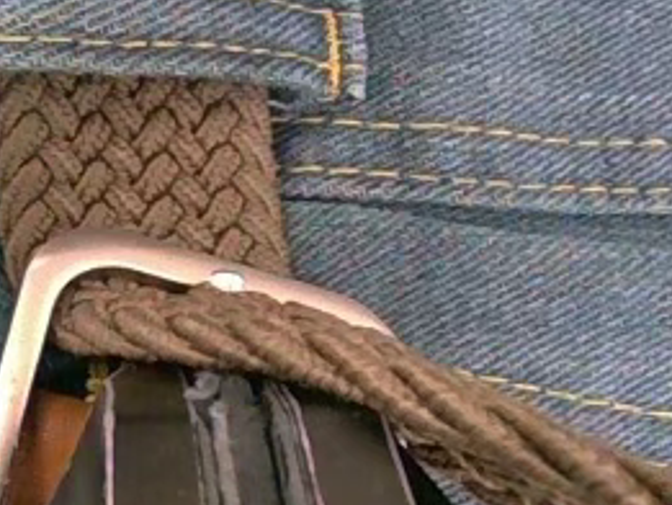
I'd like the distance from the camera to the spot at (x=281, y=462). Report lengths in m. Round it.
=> 0.07m.
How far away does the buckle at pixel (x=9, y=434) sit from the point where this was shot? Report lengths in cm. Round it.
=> 8cm.
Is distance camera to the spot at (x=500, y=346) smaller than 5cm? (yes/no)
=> No.
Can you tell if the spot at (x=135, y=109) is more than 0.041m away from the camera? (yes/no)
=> Yes.
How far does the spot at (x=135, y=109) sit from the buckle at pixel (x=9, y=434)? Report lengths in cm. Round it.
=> 3cm.
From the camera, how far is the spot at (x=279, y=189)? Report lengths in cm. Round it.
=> 11cm.
